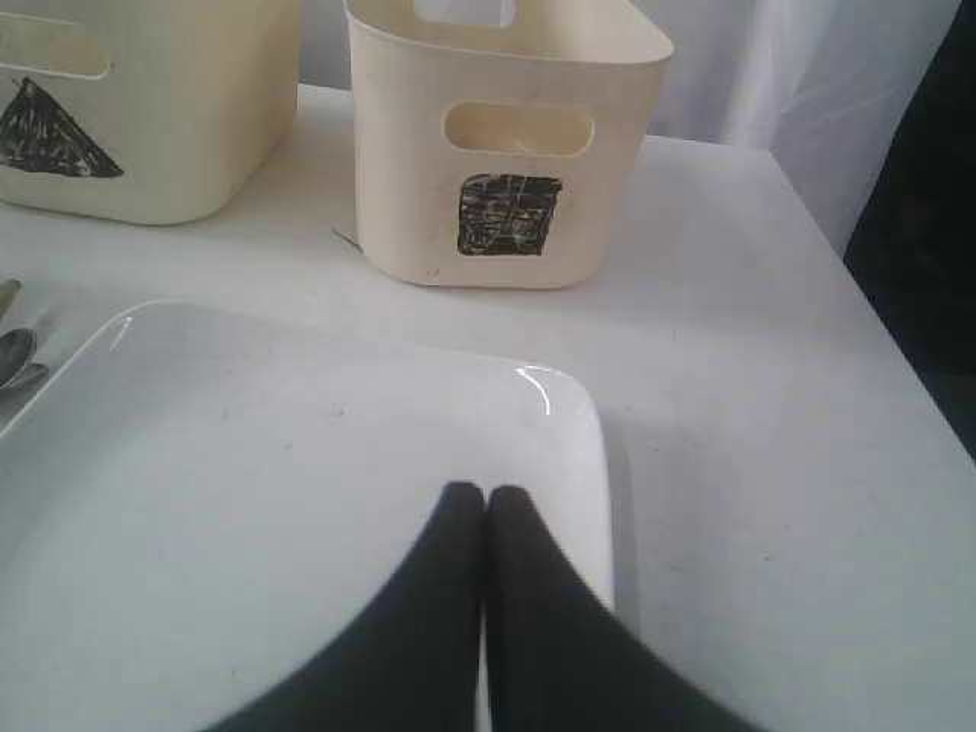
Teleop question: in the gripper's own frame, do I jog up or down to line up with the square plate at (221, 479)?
Down
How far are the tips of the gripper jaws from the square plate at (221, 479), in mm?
Approx. 219 mm
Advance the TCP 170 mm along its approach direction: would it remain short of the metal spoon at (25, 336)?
Yep
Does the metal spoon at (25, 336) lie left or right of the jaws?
Left
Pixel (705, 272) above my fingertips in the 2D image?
Yep
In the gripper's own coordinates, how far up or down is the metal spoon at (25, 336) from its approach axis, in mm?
57 mm down
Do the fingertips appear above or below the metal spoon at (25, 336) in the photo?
Below
